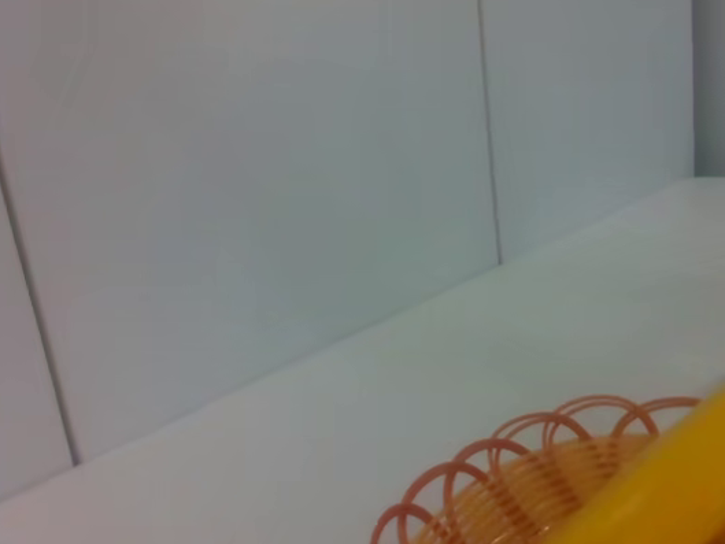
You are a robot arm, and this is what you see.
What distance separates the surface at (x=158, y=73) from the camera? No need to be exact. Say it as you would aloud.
four hundred sixty-four millimetres
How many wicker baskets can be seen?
Just one
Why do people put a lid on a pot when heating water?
The lid keeps heat in, so the water boils sooner.
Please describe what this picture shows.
Part of a woven basket with a looped rim sits on a white surface in front of pale panels, with a blurry yellow object at the lower right.
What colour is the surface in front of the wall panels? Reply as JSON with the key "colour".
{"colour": "white"}
